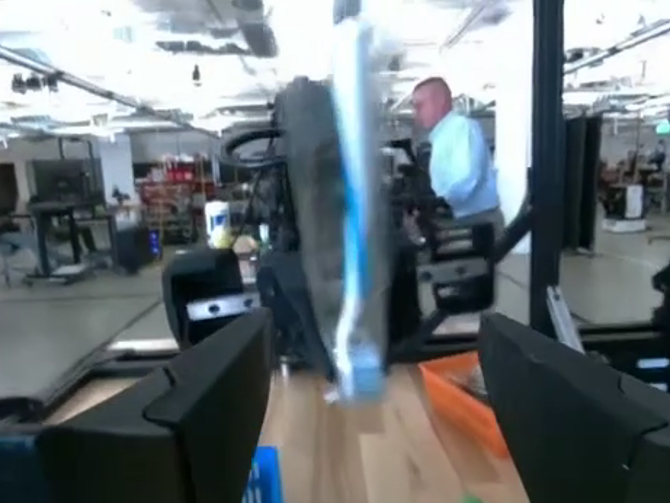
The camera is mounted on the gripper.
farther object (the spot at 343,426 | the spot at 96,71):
The spot at 96,71
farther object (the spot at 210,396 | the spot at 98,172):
The spot at 98,172
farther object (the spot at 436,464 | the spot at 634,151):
The spot at 634,151
